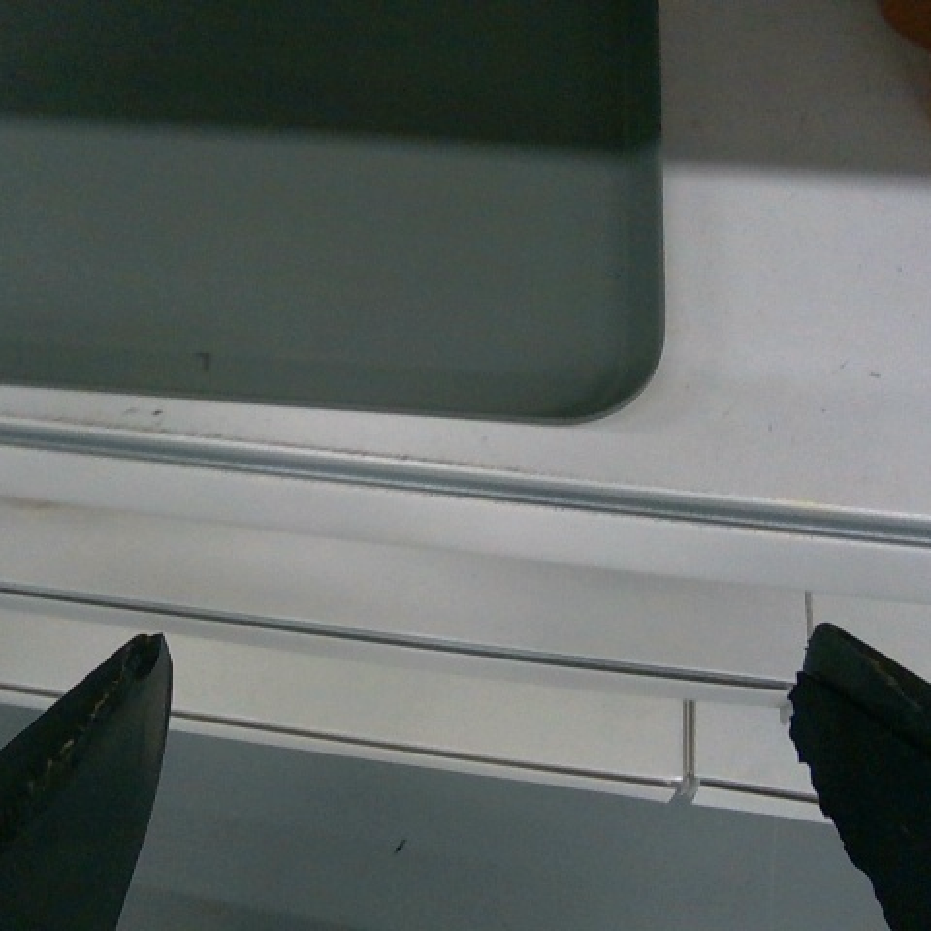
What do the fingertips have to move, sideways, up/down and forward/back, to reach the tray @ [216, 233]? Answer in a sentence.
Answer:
To touch the tray @ [216, 233], the robot must shift its gripper 82 millimetres to the left, 5 millimetres up and 214 millimetres forward.
